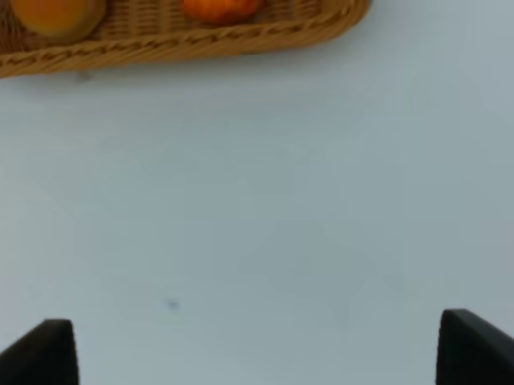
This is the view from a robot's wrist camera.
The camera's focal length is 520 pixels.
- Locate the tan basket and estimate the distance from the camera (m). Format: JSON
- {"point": [180, 47], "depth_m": 0.34}
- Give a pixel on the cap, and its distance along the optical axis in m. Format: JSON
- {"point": null, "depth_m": null}
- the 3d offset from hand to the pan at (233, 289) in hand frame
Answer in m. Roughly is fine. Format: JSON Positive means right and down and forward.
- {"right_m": null, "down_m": null, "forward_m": null}
